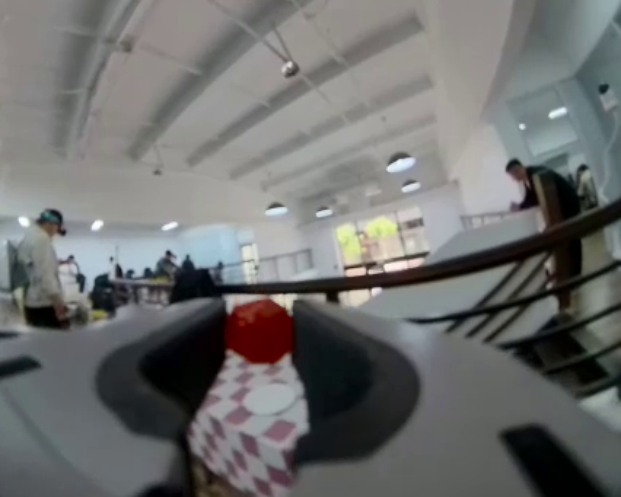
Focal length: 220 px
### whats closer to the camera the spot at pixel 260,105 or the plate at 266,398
The plate at 266,398.

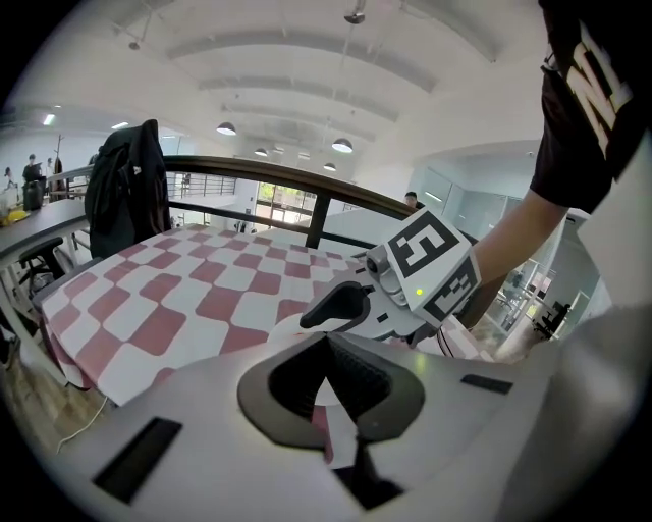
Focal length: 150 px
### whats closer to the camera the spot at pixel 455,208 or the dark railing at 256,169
The dark railing at 256,169.

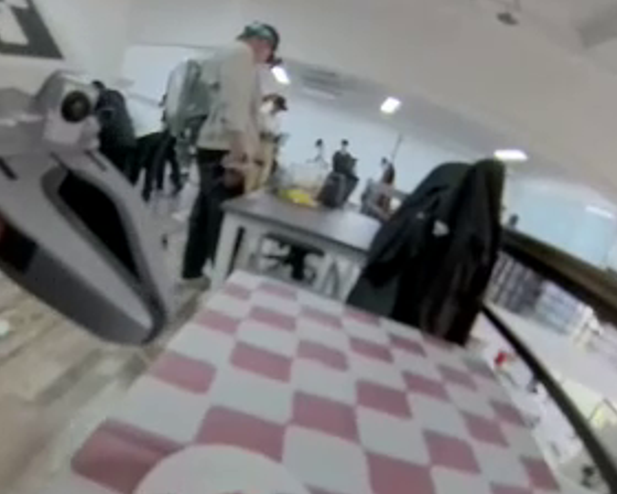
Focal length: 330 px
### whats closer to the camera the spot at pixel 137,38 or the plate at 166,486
The plate at 166,486.

